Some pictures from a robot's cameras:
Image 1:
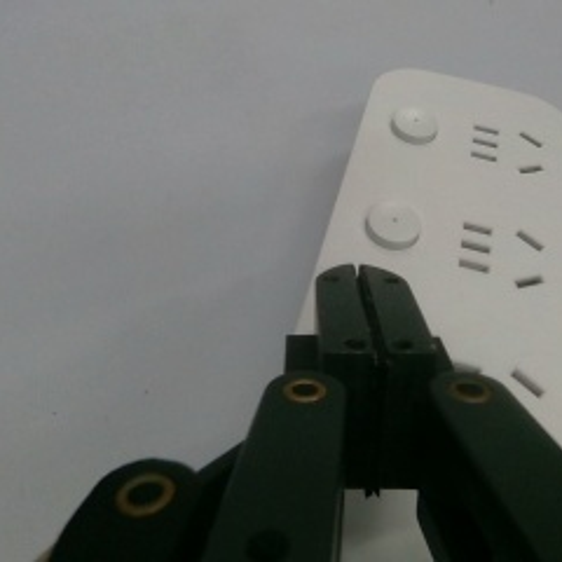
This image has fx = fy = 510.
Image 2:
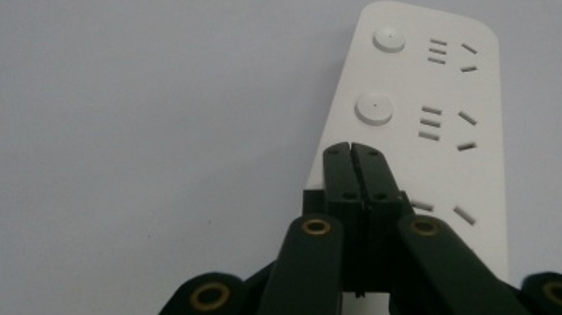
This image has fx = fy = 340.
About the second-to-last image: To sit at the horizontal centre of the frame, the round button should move left.
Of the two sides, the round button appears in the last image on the right.
